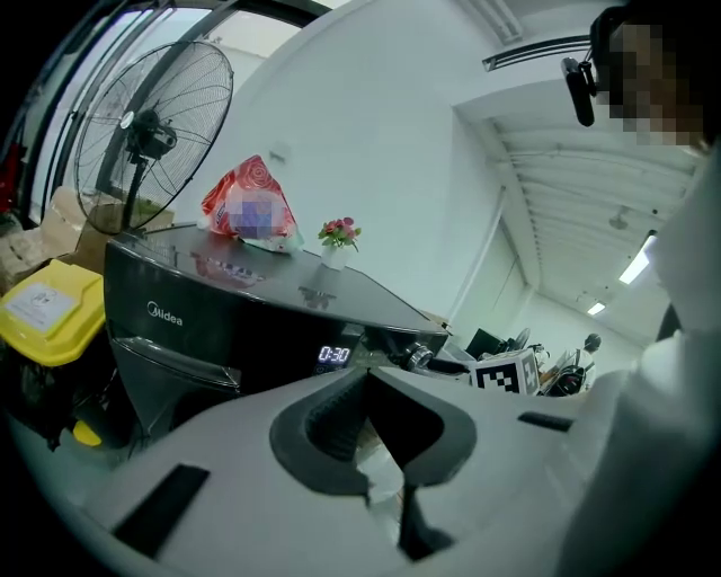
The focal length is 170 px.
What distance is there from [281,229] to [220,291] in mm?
234

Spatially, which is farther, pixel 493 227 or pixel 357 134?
pixel 493 227

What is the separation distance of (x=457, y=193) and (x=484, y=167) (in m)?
0.577

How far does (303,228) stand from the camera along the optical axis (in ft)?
2.766

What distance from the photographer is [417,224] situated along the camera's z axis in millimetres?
1140

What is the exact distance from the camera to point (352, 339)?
21.4cm

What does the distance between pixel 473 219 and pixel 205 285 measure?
1880 millimetres

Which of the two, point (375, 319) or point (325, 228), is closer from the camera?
point (375, 319)

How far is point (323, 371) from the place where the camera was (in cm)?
20.6

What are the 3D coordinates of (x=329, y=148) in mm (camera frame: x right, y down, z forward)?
(-173, -709, 735)

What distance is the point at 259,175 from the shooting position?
0.319 metres

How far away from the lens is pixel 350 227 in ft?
1.585

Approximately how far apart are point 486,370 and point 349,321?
0.184 m

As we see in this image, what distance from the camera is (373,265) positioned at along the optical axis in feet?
3.624

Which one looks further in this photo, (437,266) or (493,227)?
(493,227)

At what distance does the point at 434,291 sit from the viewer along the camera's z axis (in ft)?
4.855

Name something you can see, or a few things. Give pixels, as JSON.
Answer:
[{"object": "machine", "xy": [203, 304]}]

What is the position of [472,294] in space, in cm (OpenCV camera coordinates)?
(148.0, 13.7, 206.4)
